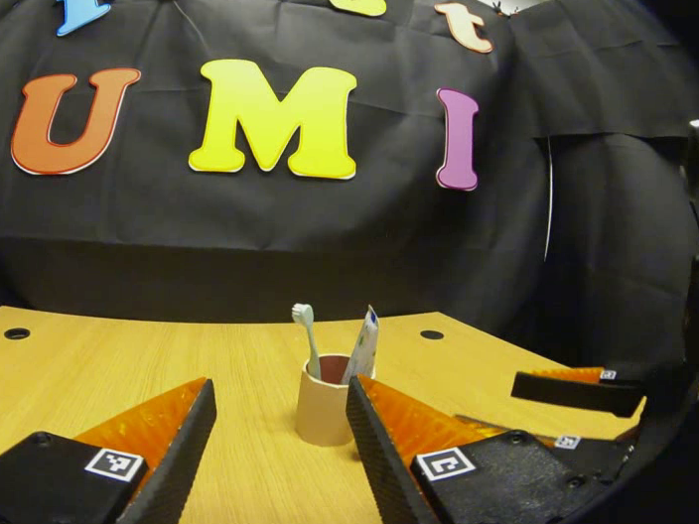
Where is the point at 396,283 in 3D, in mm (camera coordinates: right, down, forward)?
(111, 56, 729)

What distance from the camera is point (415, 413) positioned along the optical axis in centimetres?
11.2

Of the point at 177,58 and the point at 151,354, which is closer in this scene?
the point at 151,354

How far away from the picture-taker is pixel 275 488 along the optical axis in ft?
0.664

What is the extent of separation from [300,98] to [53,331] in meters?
0.714

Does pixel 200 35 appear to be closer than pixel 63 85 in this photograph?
No

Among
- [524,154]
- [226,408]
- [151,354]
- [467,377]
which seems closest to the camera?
[226,408]

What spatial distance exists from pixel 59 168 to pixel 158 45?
378 mm

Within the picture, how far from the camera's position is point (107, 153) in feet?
1.424

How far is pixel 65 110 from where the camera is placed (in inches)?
14.59

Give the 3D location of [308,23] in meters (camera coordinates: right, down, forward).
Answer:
(-0.060, -0.663, 0.566)

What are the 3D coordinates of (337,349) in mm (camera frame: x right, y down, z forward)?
(-17, 176, 542)

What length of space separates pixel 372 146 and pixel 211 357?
1.881 feet

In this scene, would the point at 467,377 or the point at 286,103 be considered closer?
the point at 467,377

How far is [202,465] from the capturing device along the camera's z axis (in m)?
0.211

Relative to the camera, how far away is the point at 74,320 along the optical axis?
1.393 feet

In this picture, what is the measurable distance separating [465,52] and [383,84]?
35.9 cm

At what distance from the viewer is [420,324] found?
69.4 cm

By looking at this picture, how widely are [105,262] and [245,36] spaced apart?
63.5 centimetres

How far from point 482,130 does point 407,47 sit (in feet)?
1.073

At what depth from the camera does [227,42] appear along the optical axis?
19.68 inches

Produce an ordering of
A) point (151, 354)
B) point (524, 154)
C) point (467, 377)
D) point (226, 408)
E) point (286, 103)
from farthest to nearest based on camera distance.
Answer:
point (524, 154) > point (286, 103) > point (467, 377) > point (151, 354) > point (226, 408)

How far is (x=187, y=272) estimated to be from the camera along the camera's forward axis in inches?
21.00
